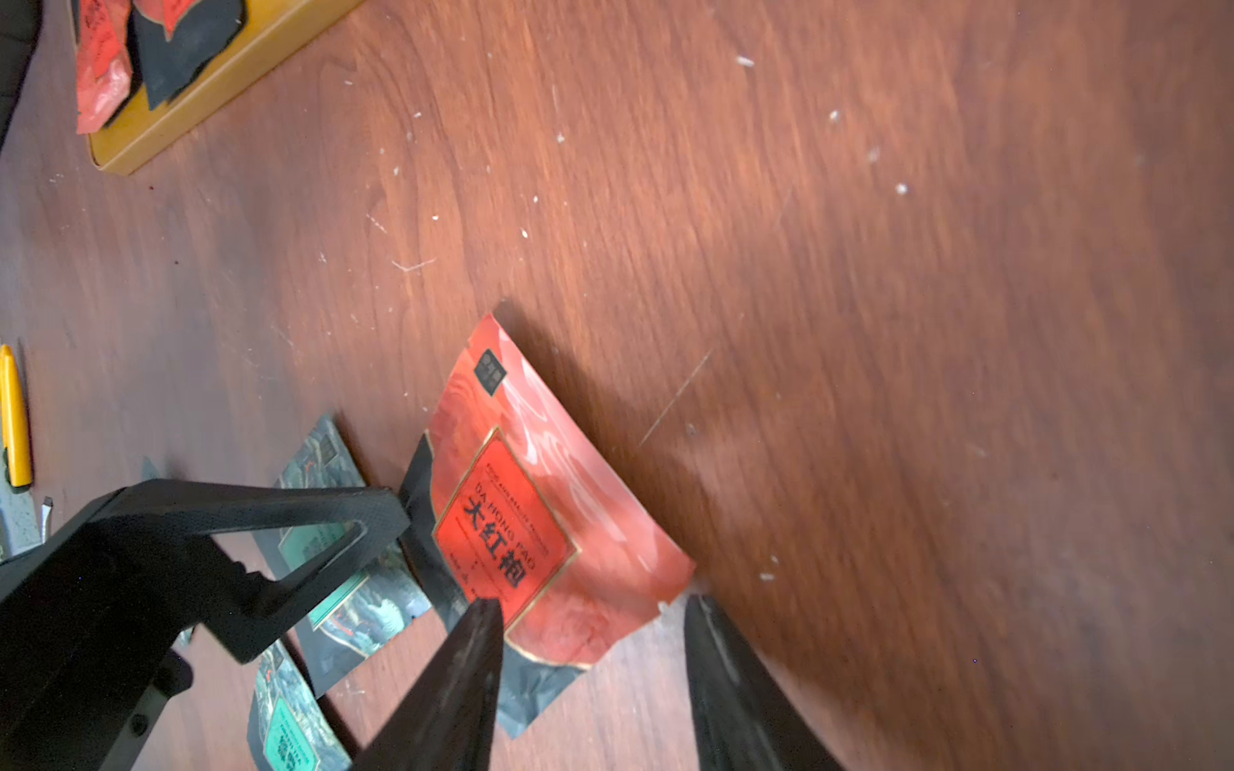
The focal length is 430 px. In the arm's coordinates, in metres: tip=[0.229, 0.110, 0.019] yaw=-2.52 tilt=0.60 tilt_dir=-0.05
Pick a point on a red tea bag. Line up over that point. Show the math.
Red tea bag: pixel (534, 521)
Where the gripper would land: (614, 605)
Gap right in the image: about -0.023 m
Gap up in the image: about 0.015 m
Image right, in the arm's axes = (cos(yaw), sin(yaw)) = (cos(-2.52), sin(-2.52)) = (-0.813, -0.582)
Image up, in the arm's axes = (-sin(yaw), cos(yaw)) = (0.582, -0.813)
Move = gap right * image right + gap up * image up = -0.023 * (-0.813, -0.582) + 0.015 * (0.582, -0.813) = (0.027, 0.001) m
Target = tip + move = (0.229, 0.110) + (0.027, 0.001) = (0.256, 0.111) m
Length of the move = sqrt(0.027^2 + 0.001^2) = 0.027 m
Lined up to begin with (within 0.02 m)? 0.027 >= 0.02, so no
